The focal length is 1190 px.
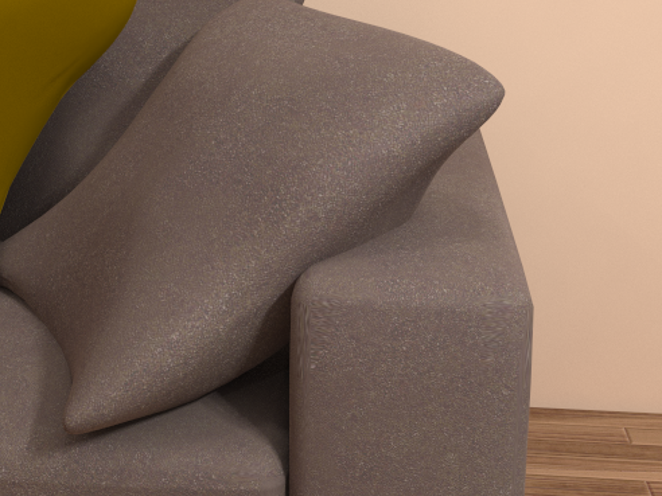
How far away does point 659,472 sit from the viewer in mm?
2560

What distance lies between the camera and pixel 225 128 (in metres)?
1.45

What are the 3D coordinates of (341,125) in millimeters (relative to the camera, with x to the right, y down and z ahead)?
(11, -139, 1357)

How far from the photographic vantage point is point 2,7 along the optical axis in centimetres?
183

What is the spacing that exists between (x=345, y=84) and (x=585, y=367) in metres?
1.60

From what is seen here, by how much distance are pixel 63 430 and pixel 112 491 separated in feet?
0.32

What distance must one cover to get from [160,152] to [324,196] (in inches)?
11.6

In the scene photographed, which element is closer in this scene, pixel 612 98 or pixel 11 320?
pixel 11 320

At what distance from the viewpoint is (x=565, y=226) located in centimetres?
274

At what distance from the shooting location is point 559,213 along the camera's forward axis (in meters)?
2.73

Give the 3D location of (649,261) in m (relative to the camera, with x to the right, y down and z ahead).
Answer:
(0.70, 0.03, 2.75)

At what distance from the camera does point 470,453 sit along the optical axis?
133 centimetres

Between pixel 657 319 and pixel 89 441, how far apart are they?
1.73 metres

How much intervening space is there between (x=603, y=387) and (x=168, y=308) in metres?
1.73

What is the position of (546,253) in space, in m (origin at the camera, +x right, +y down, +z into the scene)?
(0.48, 0.01, 2.76)

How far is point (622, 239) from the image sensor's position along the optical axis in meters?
2.74

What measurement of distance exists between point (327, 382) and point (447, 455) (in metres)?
0.15

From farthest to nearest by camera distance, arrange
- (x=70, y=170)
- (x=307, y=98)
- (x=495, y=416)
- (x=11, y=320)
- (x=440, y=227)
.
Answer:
(x=70, y=170), (x=11, y=320), (x=440, y=227), (x=307, y=98), (x=495, y=416)

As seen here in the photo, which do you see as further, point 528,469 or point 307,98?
point 528,469

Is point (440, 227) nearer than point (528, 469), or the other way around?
point (440, 227)

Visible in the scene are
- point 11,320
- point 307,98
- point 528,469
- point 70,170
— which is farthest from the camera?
point 528,469

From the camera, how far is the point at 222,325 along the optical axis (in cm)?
134

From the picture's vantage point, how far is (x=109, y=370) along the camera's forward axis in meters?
1.31
